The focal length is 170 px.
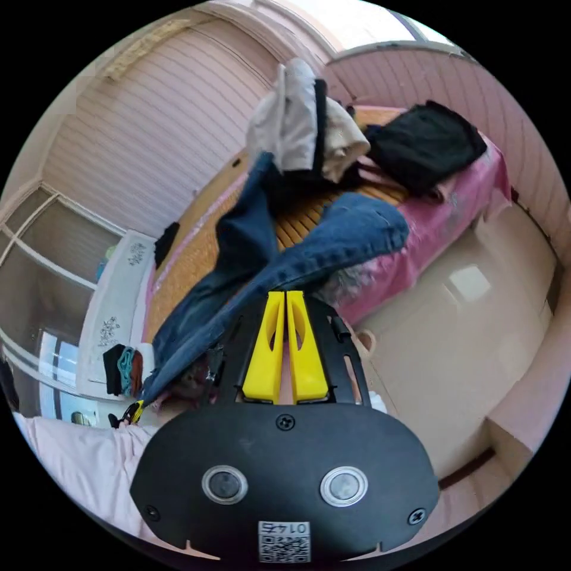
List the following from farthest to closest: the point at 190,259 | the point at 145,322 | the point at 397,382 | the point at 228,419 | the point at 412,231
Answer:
the point at 145,322, the point at 190,259, the point at 397,382, the point at 412,231, the point at 228,419

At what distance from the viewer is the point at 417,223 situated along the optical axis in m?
0.279

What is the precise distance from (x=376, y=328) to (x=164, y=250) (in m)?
2.021

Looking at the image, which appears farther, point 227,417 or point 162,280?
point 162,280

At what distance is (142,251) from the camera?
5.307 ft

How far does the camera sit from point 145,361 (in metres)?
0.710

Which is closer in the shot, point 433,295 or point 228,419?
point 228,419

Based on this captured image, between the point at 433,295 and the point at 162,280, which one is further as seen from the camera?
the point at 162,280

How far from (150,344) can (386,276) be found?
127.2cm

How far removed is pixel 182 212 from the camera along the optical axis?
1.813 metres

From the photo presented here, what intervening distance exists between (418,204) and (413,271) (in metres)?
0.192

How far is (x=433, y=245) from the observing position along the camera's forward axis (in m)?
0.343

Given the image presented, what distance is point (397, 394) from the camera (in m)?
0.569

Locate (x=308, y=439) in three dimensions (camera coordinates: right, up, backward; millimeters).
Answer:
(7, -45, -39)

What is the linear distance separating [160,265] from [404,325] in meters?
2.146

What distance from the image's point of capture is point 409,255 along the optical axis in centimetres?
31.2

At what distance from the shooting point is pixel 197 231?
1.047 meters

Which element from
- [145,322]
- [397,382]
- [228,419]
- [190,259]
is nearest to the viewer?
[228,419]

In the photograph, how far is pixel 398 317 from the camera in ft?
2.269

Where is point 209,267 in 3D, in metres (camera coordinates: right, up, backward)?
(-0.341, 0.106, -0.687)

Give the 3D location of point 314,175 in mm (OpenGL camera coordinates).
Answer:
(68, 285, -350)

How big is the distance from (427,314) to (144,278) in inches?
96.48
